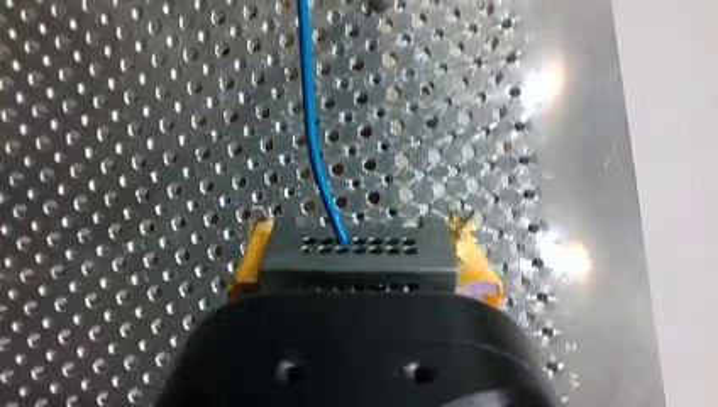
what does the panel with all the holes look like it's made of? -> shiny metal
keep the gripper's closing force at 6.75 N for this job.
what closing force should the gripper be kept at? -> 6.75 N
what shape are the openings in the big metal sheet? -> they're small and round.
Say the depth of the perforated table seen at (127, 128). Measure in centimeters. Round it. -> Maybe 32 centimeters.
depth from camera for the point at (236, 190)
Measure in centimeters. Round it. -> About 32 centimeters from the camera.
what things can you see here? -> a blue cable, a grey connector block with holes, a perforated panel, yellowish pieces and a black gripper part
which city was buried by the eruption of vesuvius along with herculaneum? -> pompeii
